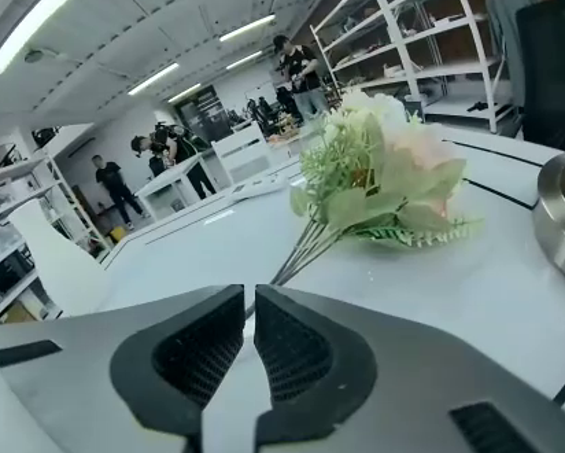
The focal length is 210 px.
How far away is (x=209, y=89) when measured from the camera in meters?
3.903

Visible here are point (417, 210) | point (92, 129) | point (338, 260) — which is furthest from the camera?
point (92, 129)

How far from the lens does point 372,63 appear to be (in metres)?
2.832

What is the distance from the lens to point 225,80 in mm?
3981

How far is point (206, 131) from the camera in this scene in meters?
4.240

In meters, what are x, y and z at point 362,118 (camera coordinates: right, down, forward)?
(0.071, -0.088, 0.159)

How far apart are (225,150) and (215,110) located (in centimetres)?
368.6

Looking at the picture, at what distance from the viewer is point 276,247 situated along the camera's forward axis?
249 millimetres

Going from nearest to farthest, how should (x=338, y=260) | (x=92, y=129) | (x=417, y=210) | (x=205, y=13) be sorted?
(x=417, y=210)
(x=338, y=260)
(x=205, y=13)
(x=92, y=129)

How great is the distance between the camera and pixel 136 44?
1.976 metres

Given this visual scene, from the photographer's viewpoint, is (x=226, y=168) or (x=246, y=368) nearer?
(x=246, y=368)

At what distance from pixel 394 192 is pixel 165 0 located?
3.492 meters

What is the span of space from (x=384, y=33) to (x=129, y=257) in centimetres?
382.3

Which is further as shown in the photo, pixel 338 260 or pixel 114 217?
pixel 114 217

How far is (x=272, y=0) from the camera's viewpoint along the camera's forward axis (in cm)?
264.9

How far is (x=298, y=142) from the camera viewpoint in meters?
2.448

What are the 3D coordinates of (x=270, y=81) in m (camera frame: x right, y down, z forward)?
(-0.186, -3.506, 4.295)

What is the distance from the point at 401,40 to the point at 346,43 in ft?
5.597

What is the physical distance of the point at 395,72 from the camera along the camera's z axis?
6.968ft

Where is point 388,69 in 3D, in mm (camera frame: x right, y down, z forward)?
(1503, -1968, 2161)

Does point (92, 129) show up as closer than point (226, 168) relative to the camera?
No

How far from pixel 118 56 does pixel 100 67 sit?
1.179ft

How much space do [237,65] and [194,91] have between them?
124.6 centimetres
